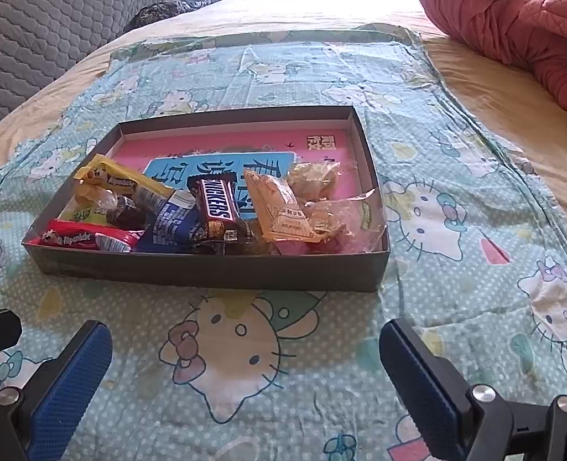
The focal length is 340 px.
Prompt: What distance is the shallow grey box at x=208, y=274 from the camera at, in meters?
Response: Maybe 0.23 m.

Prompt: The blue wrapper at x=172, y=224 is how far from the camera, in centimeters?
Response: That's 25 cm.

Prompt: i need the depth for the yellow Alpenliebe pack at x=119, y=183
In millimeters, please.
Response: Estimated at 291 mm.

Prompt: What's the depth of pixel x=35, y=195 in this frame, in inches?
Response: I'd say 13 in.

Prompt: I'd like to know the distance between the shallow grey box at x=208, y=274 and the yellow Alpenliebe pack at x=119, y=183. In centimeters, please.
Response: The distance is about 14 cm.

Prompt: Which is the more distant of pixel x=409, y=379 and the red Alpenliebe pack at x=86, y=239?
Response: The red Alpenliebe pack at x=86, y=239 is the farther one.

